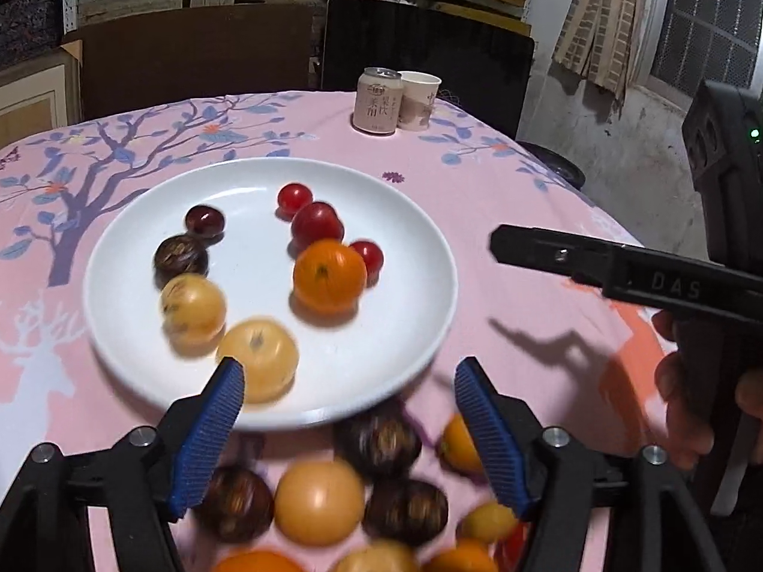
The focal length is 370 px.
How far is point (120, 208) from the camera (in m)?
0.305
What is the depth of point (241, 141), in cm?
43.5
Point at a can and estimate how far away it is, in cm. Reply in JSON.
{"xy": [378, 85], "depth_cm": 45.6}
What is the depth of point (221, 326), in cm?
20.3
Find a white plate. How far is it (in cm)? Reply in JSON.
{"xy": [352, 364], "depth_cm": 21.3}
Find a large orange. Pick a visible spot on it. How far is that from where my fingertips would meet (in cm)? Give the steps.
Where the fingertips would meet: pixel (348, 367), depth ≈ 13.1 cm
Large orange: pixel (329, 269), depth ≈ 21.5 cm
Ahead = object depth − fingertip depth = 21.5 − 13.1 = 8.4 cm
Right of the fingertips ≈ -1.1 cm
Down from the fingertips ≈ -3.6 cm
Straight-line distance = √(ahead² + right² + down²) = √(8.4² + (-1.1)² + (-3.6)²) = 9.2 cm
